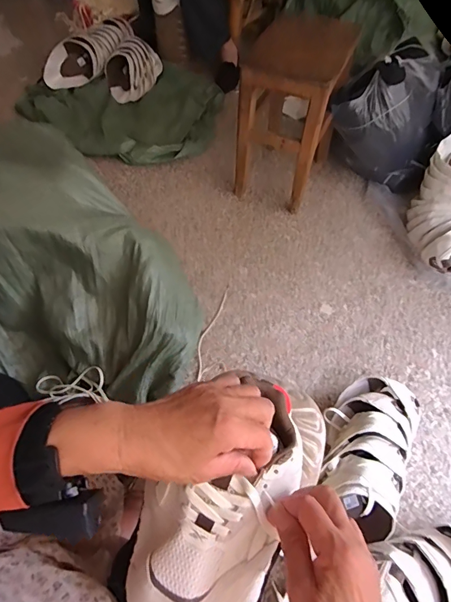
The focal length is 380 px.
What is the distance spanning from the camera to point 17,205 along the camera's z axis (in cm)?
77.5

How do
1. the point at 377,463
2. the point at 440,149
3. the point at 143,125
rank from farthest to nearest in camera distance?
the point at 143,125 > the point at 440,149 > the point at 377,463

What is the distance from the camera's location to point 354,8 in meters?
1.40

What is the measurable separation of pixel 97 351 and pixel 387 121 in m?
0.98

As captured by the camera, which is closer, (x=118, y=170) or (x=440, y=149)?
(x=440, y=149)

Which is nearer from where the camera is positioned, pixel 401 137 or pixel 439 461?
pixel 439 461

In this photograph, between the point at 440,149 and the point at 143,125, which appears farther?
the point at 143,125

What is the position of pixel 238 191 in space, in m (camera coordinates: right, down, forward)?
(0.041, -0.355, 1.244)

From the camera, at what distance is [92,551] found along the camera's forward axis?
1.570 feet

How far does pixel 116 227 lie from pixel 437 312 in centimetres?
85.4

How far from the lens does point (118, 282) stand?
2.765ft

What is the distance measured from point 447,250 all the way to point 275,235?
461 millimetres

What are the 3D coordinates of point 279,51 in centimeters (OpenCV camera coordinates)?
(12.9, -59.8, 91.9)

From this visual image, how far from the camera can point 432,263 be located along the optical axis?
103.7cm

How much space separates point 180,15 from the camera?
1396 mm

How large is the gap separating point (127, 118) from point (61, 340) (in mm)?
943

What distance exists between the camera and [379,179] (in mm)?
1249

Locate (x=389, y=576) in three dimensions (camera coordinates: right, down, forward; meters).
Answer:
(0.254, 0.428, 0.596)

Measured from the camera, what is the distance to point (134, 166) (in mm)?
1270

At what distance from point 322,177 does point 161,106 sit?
66.0 cm

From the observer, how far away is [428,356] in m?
0.96

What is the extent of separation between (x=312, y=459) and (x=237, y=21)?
66.61 inches

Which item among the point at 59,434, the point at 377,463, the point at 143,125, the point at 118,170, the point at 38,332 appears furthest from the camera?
the point at 143,125
